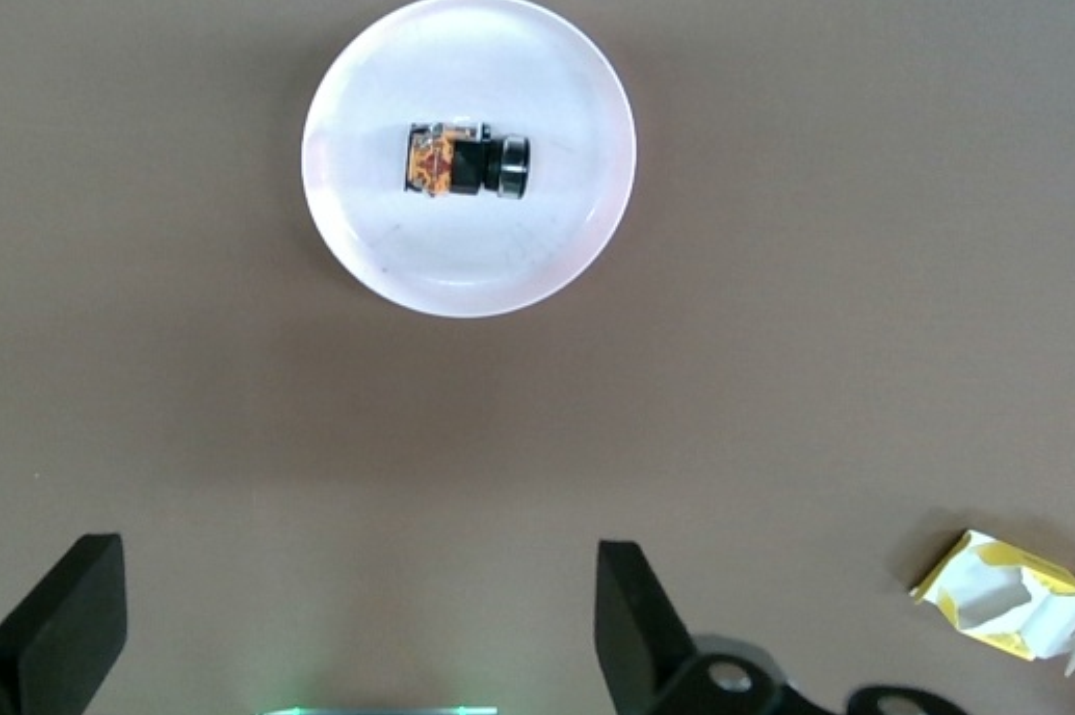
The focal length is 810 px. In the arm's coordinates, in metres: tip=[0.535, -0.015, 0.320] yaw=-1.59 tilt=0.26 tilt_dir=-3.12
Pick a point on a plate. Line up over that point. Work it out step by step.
Plate: at (495, 61)
Going straight down, the gripper lands at: (389, 169)
Gap right in the image ≈ 0.059 m
Gap up in the image ≈ 0.061 m
Image right, in the arm's axes = (cos(yaw), sin(yaw)) = (cos(-1.59), sin(-1.59)) = (-0.019, -1.000)
Image up, in the arm's axes = (-sin(yaw), cos(yaw)) = (1.000, -0.019)
Move = gap right * image right + gap up * image up = 0.059 * (-0.019, -1.000) + 0.061 * (1.000, -0.019) = (0.060, -0.060) m
Goal = tip + move = (0.535, -0.015) + (0.060, -0.060) = (0.595, -0.075) m
Distance to move = sqrt(0.060^2 + (-0.060)^2) = 0.085 m
Lined up to begin with (within 0.02 m)? 0.085 >= 0.02, so no
